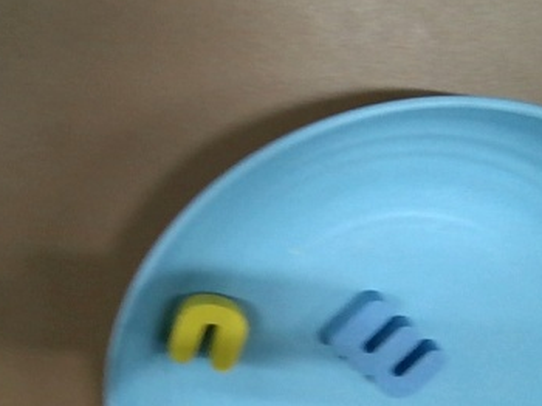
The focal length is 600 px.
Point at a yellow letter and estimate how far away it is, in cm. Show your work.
Location: (208, 307)
Endpoints: (173, 323), (246, 337)
Size in pixels = √((246 - 173)² + (337 - 323)²) = 74 px
True size ≈ 2.5 cm
Distance from the camera = focal length · true size / size in pixels = 600 · 2.5 / 74 = 20.3 cm
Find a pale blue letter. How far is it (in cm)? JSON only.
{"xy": [384, 346], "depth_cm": 19.9}
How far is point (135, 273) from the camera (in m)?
0.202
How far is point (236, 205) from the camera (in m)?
0.182
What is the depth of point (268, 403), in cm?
21.2
